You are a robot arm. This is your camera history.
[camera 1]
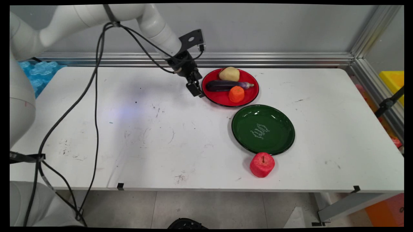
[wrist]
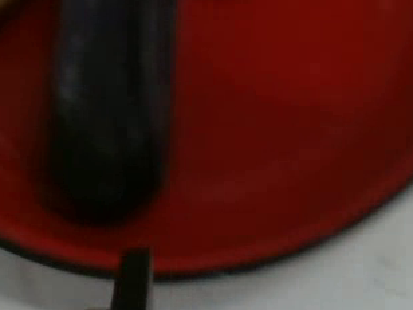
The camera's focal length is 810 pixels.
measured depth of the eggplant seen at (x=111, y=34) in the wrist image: 10 inches
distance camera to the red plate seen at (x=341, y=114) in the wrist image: 11 inches
